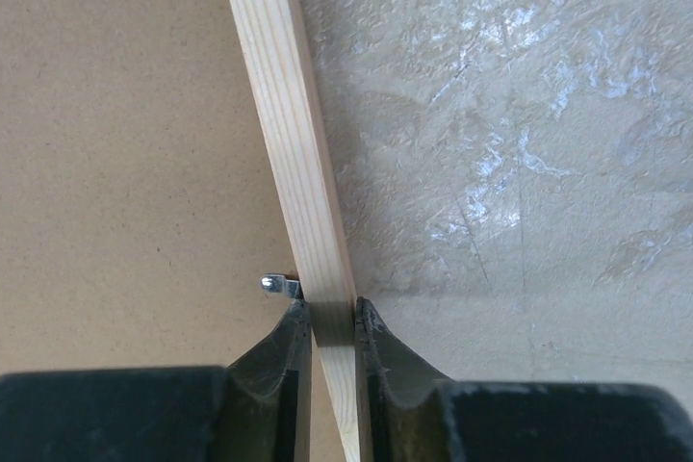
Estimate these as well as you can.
The axial distance from the jaws to the backing board at x=89, y=173 is 35 millimeters.
The side offset from the fingertips to the backing board at x=89, y=173 works out to 87 millimeters to the left.
